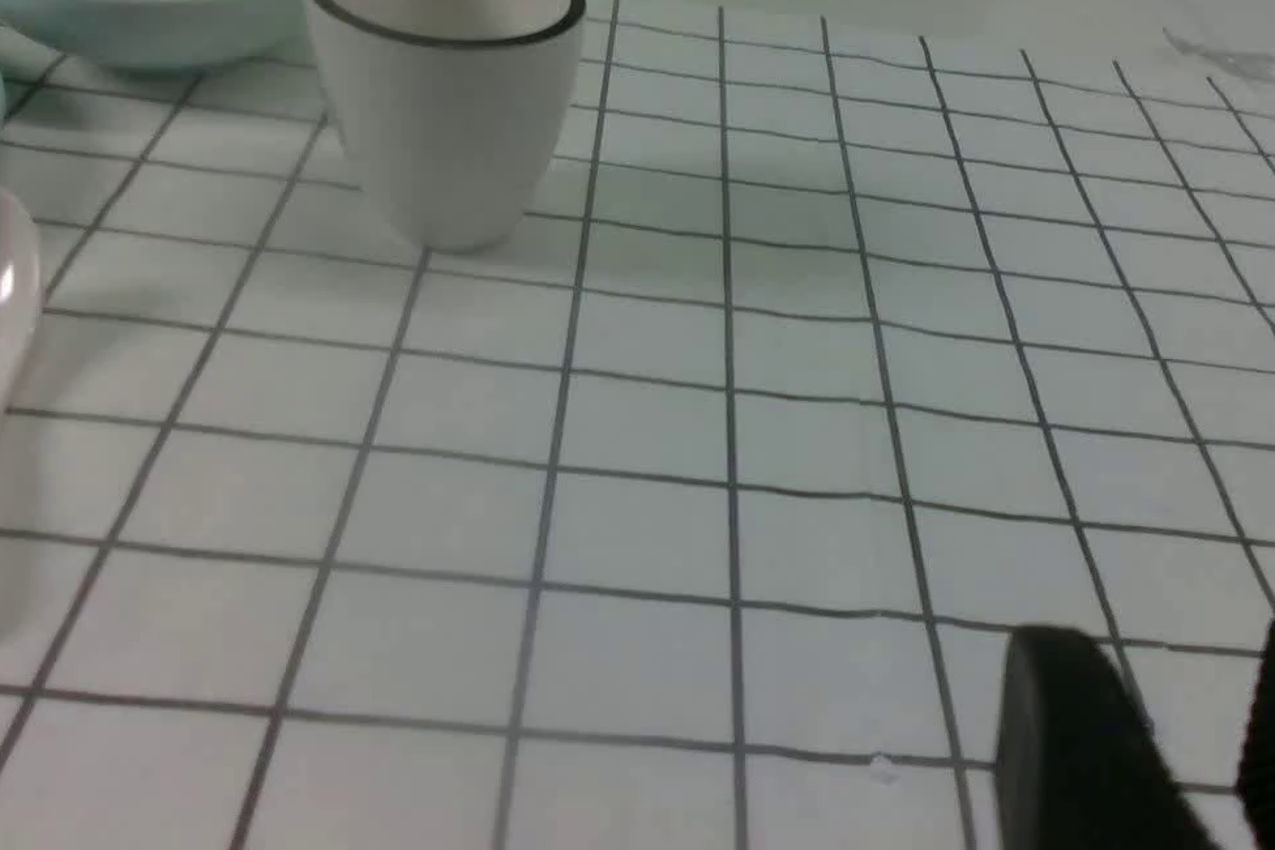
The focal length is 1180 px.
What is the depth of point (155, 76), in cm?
42.3
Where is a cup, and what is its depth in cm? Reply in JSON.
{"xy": [443, 12], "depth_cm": 36.8}
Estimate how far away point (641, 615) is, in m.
0.275
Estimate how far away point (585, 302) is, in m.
0.363
